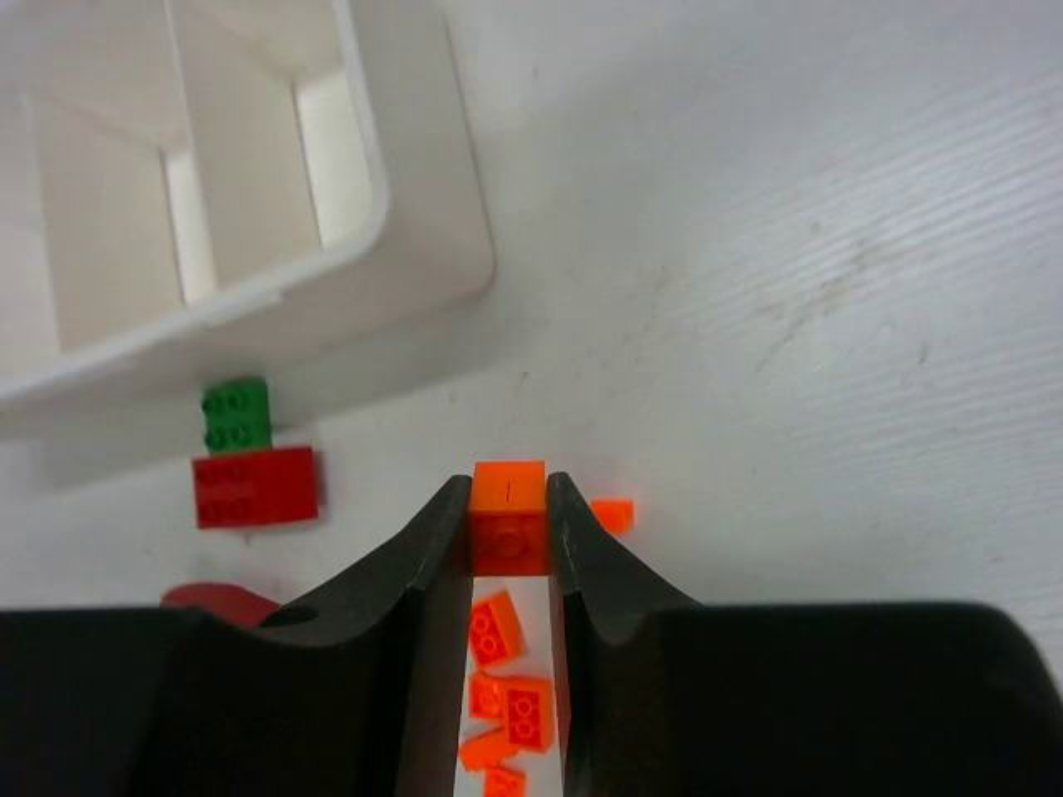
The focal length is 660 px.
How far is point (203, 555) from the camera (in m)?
0.32
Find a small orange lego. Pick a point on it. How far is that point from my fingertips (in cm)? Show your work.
Where the fingertips would meet: pixel (511, 488), depth: about 14.9 cm
Small orange lego: pixel (495, 643), depth: about 24.2 cm
Ahead = object depth - fingertip depth = 24.2 - 14.9 = 9.3 cm
Right of the fingertips: about -0.9 cm
Down from the fingertips: about 6.9 cm
Total distance = sqrt(ahead^2 + right^2 + down^2) = sqrt(9.3^2 + (-0.9)^2 + 6.9^2) = 11.6 cm
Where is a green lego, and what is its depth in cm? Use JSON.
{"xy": [235, 405], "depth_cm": 29.8}
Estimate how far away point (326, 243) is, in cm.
28.4
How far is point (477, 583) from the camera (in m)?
0.26
